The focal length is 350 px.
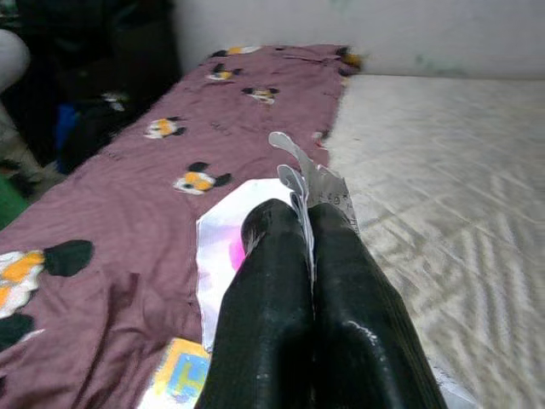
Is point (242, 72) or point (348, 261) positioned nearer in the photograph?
point (348, 261)

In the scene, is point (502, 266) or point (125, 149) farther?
point (125, 149)

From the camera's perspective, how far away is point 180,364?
44.9 centimetres

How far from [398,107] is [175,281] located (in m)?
0.808

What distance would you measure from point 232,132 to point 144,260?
0.459 m

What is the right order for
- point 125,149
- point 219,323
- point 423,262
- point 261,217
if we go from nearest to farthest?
point 219,323
point 261,217
point 423,262
point 125,149

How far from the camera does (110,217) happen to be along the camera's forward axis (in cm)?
71.2

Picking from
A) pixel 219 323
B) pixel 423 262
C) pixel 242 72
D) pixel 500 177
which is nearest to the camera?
pixel 219 323

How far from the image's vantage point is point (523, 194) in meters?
0.691

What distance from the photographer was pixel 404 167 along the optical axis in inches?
31.10

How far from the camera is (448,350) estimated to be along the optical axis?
462 mm

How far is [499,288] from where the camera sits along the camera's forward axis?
528 mm

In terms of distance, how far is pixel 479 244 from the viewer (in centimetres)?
59.7

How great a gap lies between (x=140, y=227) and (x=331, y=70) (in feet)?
2.813

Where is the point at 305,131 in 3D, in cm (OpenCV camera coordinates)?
(8.7, -18.1, 90.2)

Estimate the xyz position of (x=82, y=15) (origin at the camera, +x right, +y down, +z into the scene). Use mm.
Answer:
(-573, -562, 1053)

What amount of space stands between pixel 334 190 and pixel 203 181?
0.690 metres

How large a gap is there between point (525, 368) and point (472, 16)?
1.048 m

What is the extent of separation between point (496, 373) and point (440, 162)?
48.4 cm

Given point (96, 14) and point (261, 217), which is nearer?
point (261, 217)

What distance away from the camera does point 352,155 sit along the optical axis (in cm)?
84.2

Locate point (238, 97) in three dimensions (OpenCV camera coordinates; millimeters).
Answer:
(-103, -325, 1089)

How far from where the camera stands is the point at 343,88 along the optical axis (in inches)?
45.41
